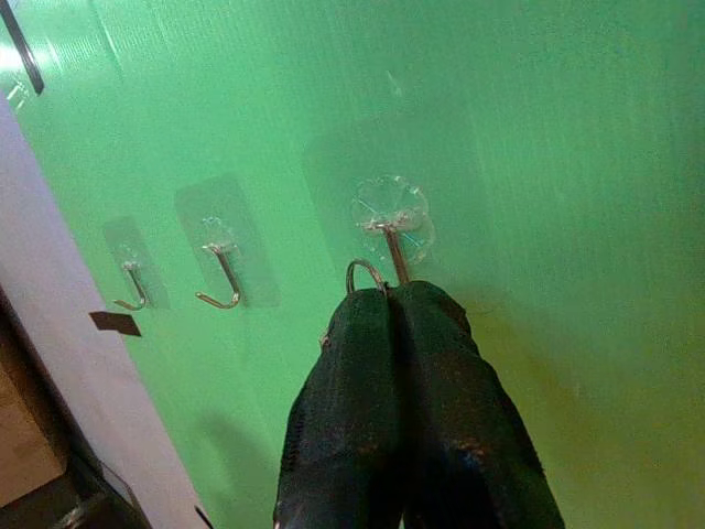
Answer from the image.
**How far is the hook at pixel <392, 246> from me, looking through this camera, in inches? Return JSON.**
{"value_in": 4.7}

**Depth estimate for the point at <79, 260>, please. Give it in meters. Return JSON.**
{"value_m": 0.322}

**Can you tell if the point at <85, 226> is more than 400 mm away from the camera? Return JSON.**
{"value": false}

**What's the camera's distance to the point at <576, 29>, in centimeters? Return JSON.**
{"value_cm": 7.4}

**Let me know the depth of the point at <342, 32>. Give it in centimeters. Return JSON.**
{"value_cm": 10.4}

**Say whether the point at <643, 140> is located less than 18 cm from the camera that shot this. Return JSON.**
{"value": true}

